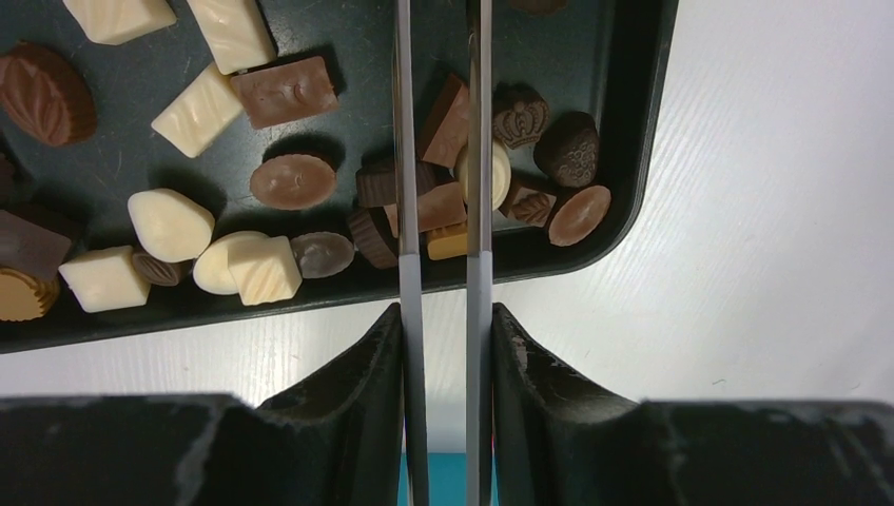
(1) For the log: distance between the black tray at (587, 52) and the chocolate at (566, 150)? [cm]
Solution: 4.3 centimeters
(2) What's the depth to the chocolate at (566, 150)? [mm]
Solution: 207 millimeters
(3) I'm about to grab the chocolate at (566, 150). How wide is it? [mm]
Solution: 28 millimeters
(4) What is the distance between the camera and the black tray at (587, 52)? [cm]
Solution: 20.0 centimeters
